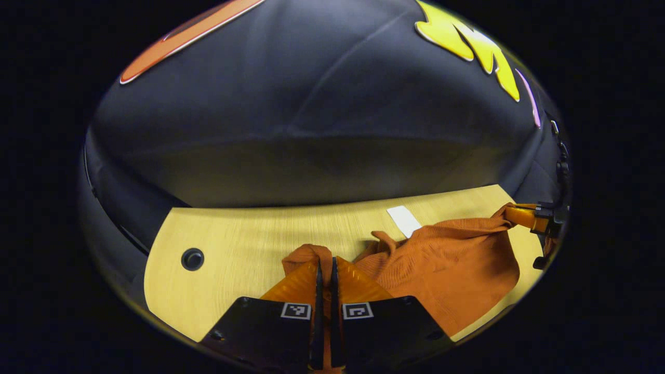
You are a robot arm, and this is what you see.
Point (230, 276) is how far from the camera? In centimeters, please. ~19.1 centimeters
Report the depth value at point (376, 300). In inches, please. ~2.9 inches
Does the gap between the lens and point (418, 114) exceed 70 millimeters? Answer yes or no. yes
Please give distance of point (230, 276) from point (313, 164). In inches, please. ~9.1 inches
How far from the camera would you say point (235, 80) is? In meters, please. ~0.102 meters
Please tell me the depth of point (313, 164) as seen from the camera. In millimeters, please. ~211 millimeters
